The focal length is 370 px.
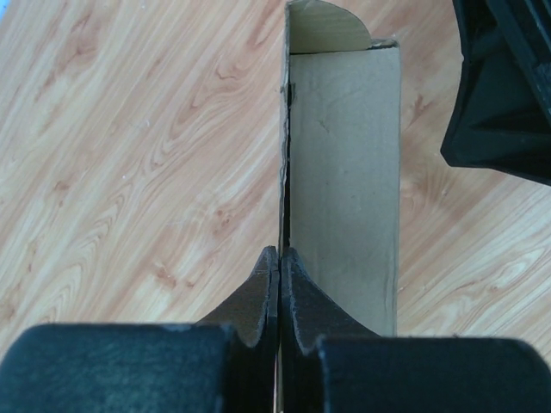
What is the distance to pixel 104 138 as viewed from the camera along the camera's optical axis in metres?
0.417

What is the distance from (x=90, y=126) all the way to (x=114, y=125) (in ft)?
0.116

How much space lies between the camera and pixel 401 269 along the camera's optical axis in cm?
28.7

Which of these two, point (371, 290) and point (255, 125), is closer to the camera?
point (371, 290)

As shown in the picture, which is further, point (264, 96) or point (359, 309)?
point (264, 96)

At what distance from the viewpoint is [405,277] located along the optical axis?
28.5 cm

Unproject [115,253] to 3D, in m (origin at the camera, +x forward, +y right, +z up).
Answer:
(0.406, -0.173, -0.051)

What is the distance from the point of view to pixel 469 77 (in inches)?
5.50

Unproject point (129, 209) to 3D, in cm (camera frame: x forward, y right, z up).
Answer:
(40.0, -15.6, -0.3)

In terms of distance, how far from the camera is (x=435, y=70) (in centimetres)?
28.0

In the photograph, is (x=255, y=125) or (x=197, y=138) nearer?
(x=255, y=125)

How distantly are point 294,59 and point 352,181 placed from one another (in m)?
0.061

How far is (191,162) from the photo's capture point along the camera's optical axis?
1.208 feet

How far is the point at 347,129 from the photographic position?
163 millimetres

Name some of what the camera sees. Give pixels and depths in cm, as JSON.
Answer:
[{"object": "paper box", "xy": [343, 172], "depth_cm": 16.3}]

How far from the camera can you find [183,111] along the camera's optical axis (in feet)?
1.225

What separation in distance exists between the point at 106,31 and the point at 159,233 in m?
0.238

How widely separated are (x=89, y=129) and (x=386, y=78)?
372 millimetres
